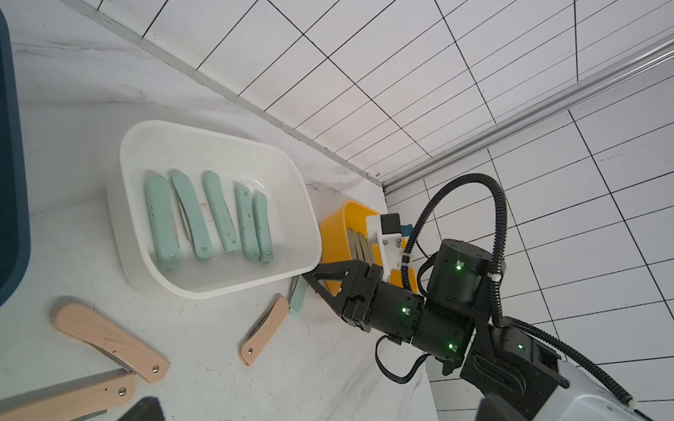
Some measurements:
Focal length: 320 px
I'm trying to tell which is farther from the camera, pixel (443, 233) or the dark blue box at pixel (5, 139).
Comparing the dark blue box at pixel (5, 139) and pixel (443, 233), the more distant object is pixel (443, 233).
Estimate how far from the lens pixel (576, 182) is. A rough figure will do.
The camera depth at pixel (576, 182) is 718 mm.
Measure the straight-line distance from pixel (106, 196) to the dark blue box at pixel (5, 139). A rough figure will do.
Measured in 3D, the distance from pixel (106, 196) to the dark blue box at pixel (5, 139) is 95 mm.
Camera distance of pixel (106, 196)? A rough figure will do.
In this image, the depth of pixel (106, 196) is roughly 290 mm.
